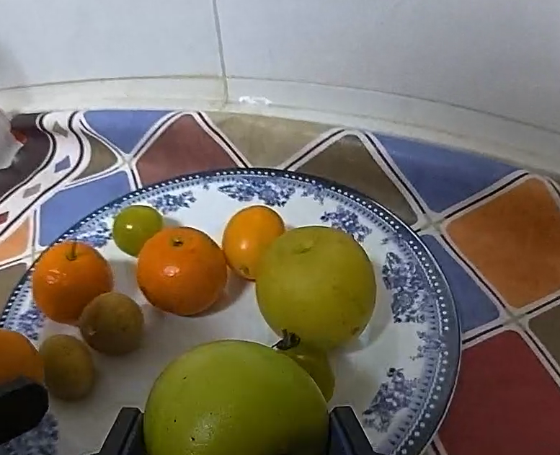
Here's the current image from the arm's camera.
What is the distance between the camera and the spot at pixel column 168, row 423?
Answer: 3.7 inches
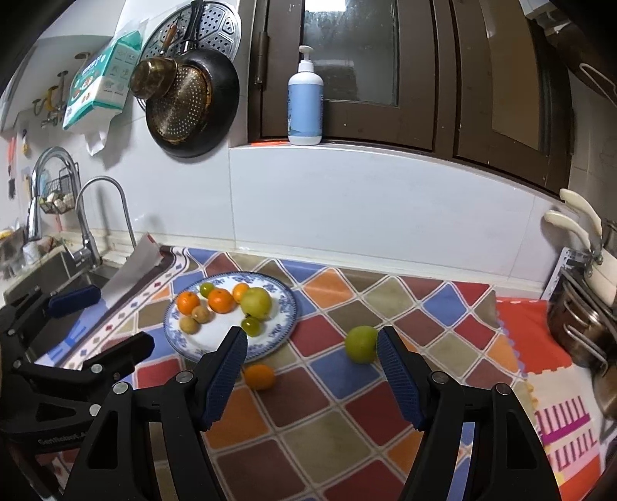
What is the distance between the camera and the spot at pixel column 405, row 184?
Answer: 13.8 inches
